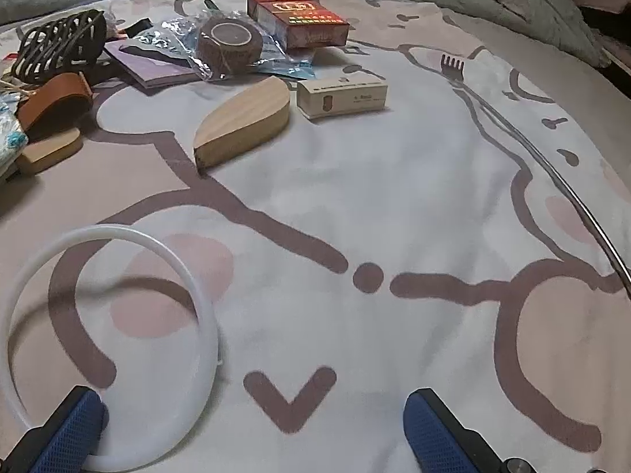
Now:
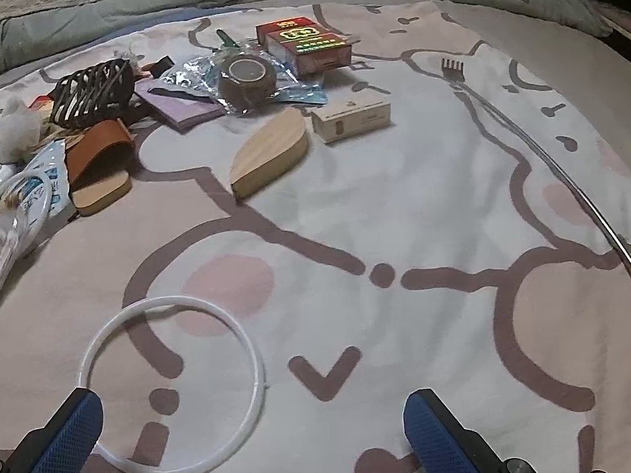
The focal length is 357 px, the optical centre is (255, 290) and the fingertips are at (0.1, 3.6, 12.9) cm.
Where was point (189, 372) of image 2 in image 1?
[121, 379]
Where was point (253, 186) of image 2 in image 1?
[221, 156]
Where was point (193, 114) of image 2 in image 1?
[164, 75]
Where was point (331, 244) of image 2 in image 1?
[308, 232]
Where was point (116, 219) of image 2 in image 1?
[59, 181]
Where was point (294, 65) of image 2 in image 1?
[283, 37]
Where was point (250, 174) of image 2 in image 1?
[219, 141]
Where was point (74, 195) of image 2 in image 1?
[17, 151]
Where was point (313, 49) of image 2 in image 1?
[307, 22]
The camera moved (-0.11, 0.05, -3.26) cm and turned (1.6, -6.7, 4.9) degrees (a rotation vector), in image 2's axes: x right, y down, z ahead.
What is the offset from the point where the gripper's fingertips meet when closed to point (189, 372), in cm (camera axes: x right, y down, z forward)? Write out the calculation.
Same point in image 1: (121, 379)
Lens distortion: too large to triangulate
Depth ≈ 14.3 cm
Right of the camera = (x - centre x) · depth / focal length = (189 - 255) · 14.3 / 357 = -2.6 cm
Down from the camera = (y - centre y) · depth / focal length = (372 - 290) · 14.3 / 357 = 3.3 cm
From the fingertips = (right, down, depth) - fingertips = (-2.6, 3.3, 14.3) - (0.1, 3.6, 12.9) = (-2.7, -0.3, 1.4) cm
If I closed now, would that point be between the fingertips? maybe
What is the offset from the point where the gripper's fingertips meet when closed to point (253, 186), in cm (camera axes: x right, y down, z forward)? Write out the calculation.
Same point in image 1: (221, 156)
Lens distortion: too large to triangulate
Depth ≈ 19.6 cm
Right of the camera = (x - centre x) · depth / focal length = (253 - 255) · 19.6 / 357 = -0.1 cm
Down from the camera = (y - centre y) · depth / focal length = (186 - 290) · 19.6 / 357 = -5.7 cm
From the fingertips = (right, down, depth) - fingertips = (-0.1, -5.7, 19.6) - (0.1, 3.6, 12.9) = (-0.2, -9.3, 6.7) cm
If I closed now, would that point be between the fingertips? no
